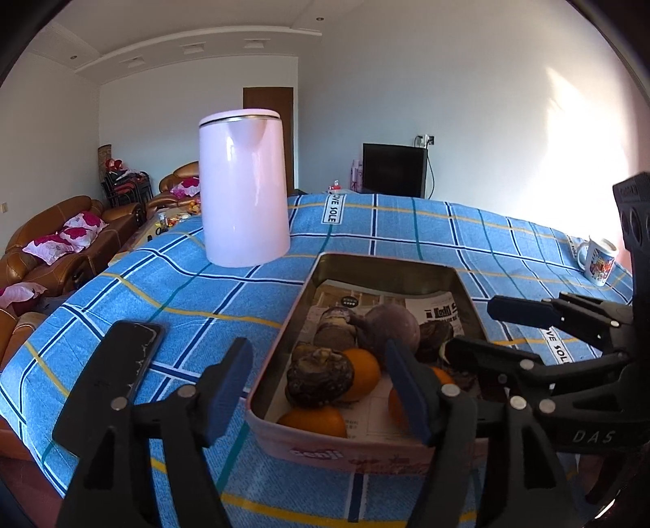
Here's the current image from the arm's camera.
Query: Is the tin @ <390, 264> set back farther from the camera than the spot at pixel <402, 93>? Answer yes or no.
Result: No
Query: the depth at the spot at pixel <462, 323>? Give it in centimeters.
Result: 20.1 cm
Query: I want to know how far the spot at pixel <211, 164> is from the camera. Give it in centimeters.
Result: 27.5 cm
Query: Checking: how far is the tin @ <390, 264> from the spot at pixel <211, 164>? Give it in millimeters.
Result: 252 mm
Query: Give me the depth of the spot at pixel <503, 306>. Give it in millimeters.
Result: 139 mm
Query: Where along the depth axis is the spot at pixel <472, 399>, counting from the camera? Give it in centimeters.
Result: 6.6 cm
